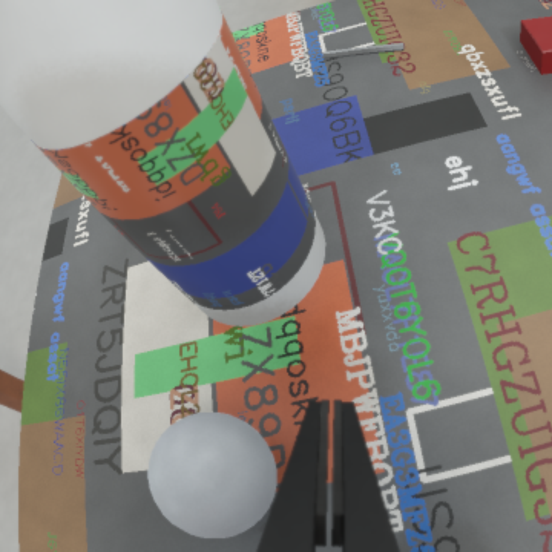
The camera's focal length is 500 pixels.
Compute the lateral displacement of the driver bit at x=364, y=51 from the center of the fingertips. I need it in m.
right: 0.016 m
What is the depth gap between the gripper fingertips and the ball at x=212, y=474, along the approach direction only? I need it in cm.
1.1 cm
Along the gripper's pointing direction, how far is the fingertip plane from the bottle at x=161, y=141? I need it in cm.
2.2 cm
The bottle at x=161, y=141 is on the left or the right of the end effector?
left
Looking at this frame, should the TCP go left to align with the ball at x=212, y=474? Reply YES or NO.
YES
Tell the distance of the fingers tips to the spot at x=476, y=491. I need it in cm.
6.8 cm
